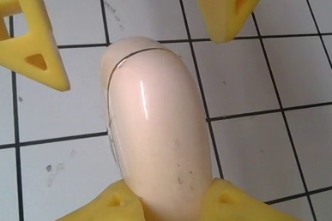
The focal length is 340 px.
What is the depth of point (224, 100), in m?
0.397
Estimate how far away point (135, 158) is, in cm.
7.8
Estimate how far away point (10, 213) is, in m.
0.296
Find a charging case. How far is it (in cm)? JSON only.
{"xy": [151, 118], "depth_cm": 7.5}
